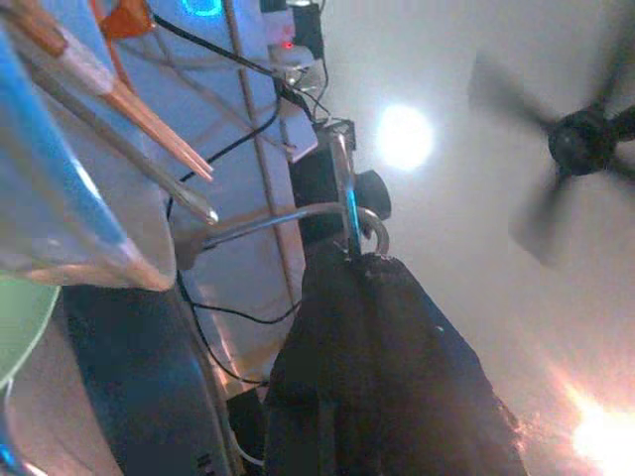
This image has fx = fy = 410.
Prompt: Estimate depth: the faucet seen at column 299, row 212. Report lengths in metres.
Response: 0.588 metres

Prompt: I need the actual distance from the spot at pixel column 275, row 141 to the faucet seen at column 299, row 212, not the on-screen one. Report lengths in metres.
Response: 0.106 metres

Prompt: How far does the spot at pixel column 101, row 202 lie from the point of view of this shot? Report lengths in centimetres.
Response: 7.1 centimetres

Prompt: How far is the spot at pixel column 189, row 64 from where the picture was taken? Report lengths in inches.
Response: 18.6 inches

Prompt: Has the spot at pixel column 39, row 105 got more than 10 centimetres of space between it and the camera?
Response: no

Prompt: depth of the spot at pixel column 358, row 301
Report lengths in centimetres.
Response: 7.6 centimetres

